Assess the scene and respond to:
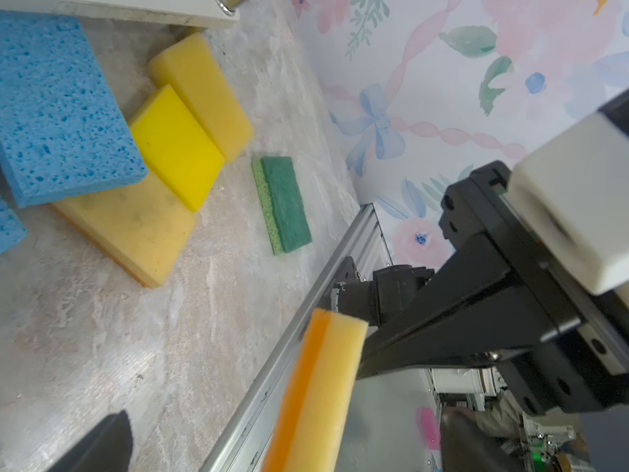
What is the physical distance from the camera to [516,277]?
5.83 inches

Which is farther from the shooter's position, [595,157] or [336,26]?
[336,26]

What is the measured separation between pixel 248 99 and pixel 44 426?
37.7 centimetres

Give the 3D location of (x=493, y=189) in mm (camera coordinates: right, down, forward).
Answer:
(81, -20, 167)

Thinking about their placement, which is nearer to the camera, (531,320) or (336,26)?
(531,320)

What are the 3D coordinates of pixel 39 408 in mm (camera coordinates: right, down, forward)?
(-167, 98, 197)

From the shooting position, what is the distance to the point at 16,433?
186 mm

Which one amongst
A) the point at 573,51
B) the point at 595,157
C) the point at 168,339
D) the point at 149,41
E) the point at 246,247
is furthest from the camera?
the point at 573,51

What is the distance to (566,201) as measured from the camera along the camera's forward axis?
0.087 m

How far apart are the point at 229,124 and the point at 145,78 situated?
0.088 m

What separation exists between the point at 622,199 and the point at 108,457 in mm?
128

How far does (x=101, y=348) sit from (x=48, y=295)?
4.9cm

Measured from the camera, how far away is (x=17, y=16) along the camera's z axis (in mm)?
201

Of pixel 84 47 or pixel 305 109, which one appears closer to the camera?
pixel 84 47

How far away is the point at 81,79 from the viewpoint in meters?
0.219

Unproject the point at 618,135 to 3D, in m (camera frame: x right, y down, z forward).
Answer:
(0.067, -0.021, 0.084)

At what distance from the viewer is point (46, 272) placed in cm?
21.2

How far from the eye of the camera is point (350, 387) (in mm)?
121

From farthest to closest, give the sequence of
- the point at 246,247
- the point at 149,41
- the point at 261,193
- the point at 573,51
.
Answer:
the point at 573,51
the point at 261,193
the point at 246,247
the point at 149,41

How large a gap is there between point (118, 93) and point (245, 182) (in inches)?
6.49

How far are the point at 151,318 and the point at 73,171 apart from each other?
0.409 feet

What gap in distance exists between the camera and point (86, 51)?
22.8 cm

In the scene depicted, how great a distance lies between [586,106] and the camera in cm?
59.3
